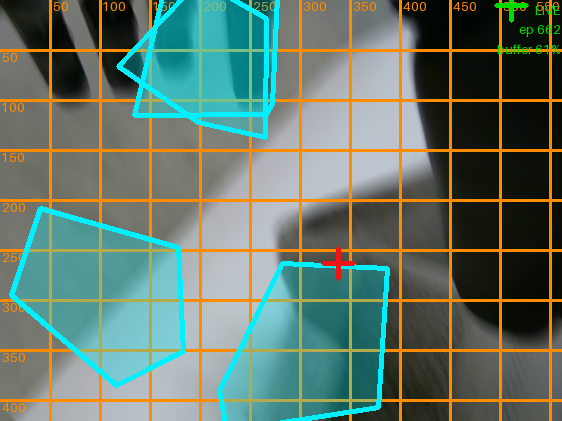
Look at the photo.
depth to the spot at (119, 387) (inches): 16.1
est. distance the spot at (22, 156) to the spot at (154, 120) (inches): 7.4
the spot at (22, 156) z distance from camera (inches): 20.7
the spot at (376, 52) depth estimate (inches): 31.6
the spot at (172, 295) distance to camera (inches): 19.7
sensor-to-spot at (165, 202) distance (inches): 25.2
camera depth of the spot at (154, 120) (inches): 25.2
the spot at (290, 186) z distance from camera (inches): 22.6
